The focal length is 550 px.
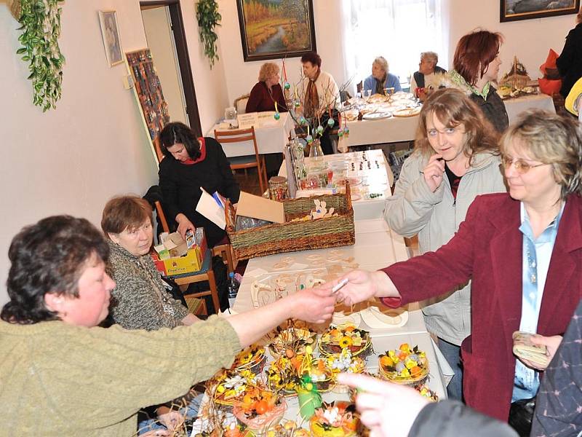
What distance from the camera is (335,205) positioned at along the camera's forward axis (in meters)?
3.23

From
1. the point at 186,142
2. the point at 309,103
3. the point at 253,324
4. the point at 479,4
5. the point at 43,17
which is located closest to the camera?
the point at 253,324

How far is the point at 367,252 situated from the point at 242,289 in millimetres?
716

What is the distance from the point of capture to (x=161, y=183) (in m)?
4.06

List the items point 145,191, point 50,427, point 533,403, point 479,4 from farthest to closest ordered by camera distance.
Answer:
1. point 479,4
2. point 145,191
3. point 533,403
4. point 50,427

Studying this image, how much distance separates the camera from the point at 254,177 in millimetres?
7438

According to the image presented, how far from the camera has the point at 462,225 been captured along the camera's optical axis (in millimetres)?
1875

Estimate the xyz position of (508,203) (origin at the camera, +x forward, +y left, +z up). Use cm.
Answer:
(174, -69, 5)

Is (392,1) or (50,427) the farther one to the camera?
(392,1)

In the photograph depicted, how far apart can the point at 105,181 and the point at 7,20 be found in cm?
129

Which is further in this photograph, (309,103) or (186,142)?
(309,103)

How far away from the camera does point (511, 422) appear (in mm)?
1777

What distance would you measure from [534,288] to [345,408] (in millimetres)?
680

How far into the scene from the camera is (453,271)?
73.3 inches

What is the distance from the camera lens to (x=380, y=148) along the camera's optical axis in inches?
268

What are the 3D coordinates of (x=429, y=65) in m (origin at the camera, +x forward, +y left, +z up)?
(6.73, -1.71, 1.88)

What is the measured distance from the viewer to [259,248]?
3.01 metres

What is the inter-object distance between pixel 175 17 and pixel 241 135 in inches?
60.8

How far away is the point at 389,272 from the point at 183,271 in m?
1.97

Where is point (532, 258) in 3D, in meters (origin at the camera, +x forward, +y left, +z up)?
(1.66, -0.73, -0.12)

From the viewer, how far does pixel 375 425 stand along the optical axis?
803 millimetres

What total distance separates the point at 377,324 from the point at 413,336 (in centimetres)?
16

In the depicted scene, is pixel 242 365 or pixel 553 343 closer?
pixel 553 343
